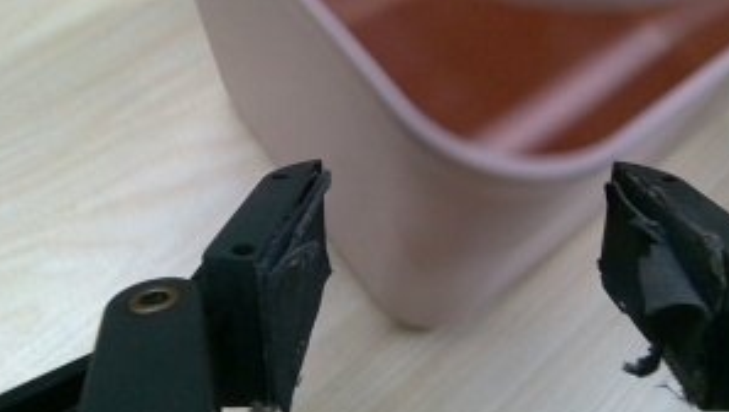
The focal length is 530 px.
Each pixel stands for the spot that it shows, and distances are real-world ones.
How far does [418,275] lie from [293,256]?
79 mm

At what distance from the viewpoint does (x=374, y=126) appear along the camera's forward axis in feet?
0.297

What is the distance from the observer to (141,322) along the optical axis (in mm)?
67

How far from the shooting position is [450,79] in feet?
0.801

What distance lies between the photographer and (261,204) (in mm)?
85

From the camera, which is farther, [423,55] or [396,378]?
[423,55]

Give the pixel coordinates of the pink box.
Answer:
(305, 64)

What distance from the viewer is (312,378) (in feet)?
0.620

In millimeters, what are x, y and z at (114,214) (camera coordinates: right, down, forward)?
(-95, 3, 215)

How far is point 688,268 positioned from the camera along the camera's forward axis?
74 mm

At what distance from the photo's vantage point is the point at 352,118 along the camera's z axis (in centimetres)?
9.7

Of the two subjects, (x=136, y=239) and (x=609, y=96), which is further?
(x=609, y=96)

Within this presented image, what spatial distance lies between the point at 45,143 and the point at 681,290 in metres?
0.236

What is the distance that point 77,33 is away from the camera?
0.254 metres

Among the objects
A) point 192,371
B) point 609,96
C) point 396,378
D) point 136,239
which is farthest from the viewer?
point 609,96

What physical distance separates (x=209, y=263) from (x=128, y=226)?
156 mm

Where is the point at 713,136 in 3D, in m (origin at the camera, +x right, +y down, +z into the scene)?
(0.167, -0.033, 0.237)

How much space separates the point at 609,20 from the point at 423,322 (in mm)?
190
